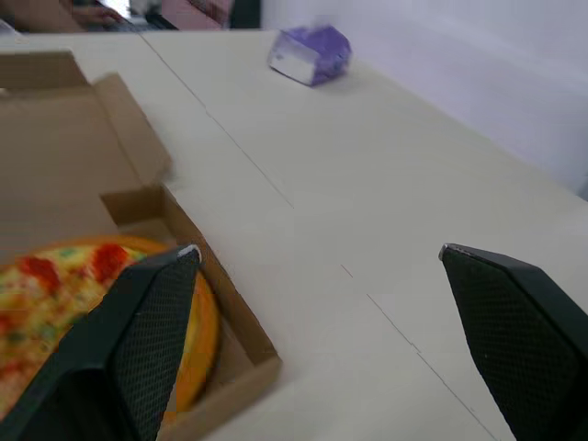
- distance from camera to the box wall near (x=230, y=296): 24.4 centimeters
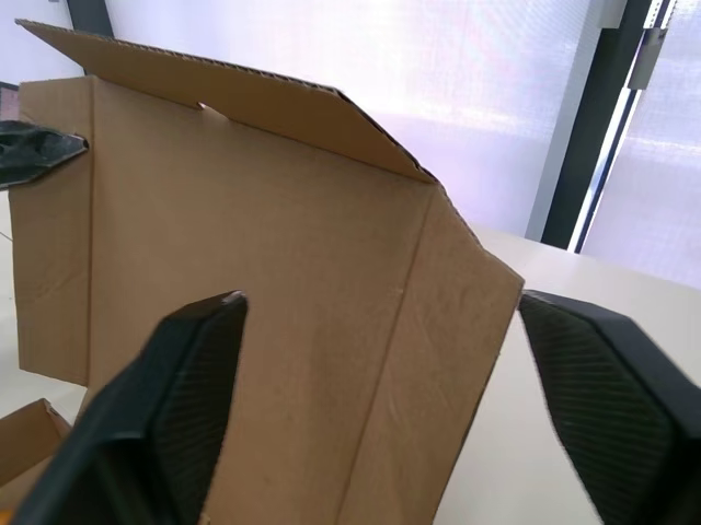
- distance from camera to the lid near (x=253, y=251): 15.6 centimeters
